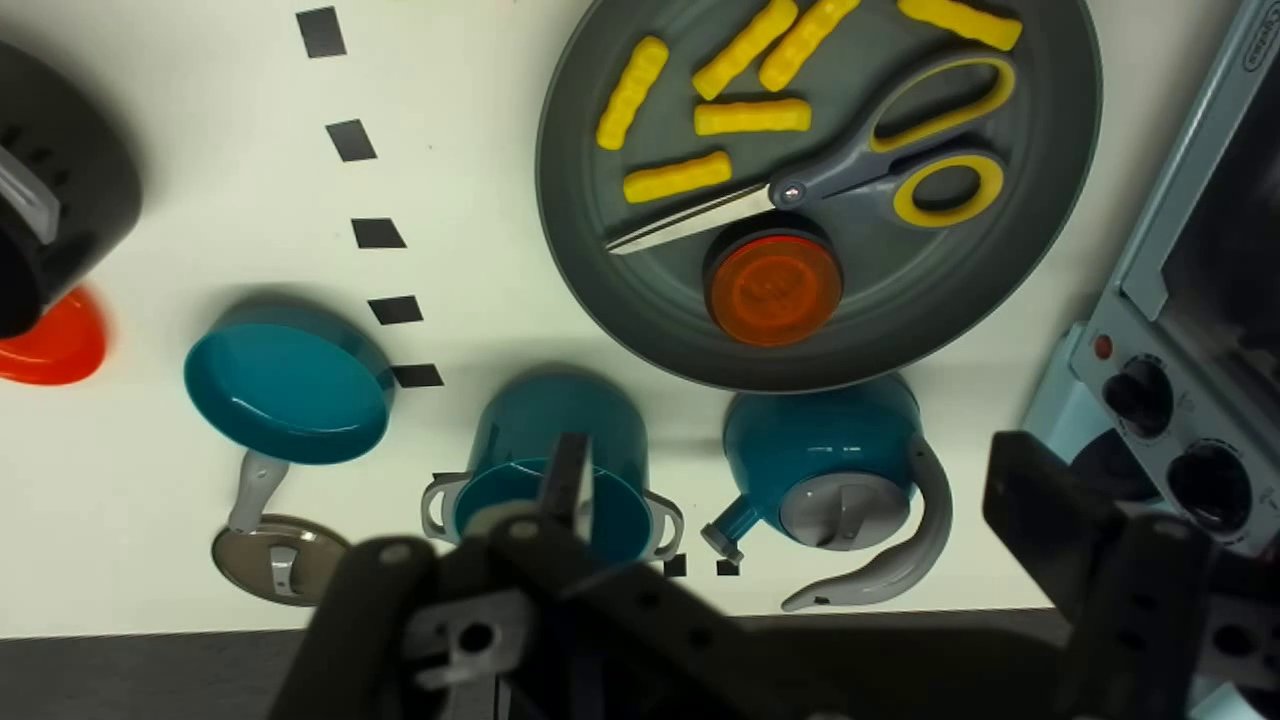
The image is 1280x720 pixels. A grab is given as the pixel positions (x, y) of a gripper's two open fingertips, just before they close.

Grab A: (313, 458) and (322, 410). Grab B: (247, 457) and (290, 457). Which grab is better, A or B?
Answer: A

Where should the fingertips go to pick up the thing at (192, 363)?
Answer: [[348, 392], [408, 393]]

